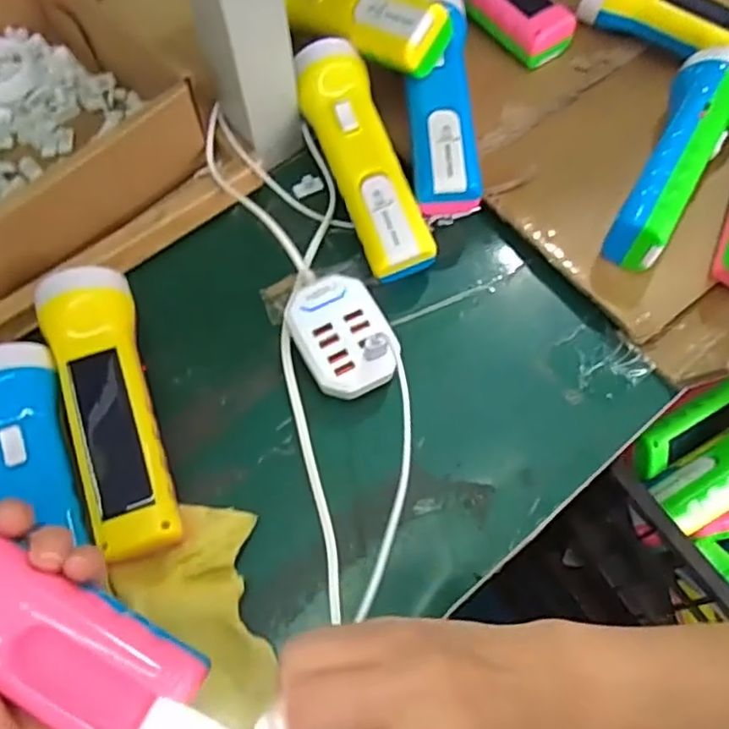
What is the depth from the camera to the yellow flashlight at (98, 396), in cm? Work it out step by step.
Edges: (73, 268), (147, 553)
Real size across the view ≈ 16.5 cm
Apparent size = √((147 - 73)² + (553 - 268)²) = 294 px
Focal length ≈ 650 px
Depth = focal length · real size / apparent size = 650 · 16.5 / 294 = 36.5 cm
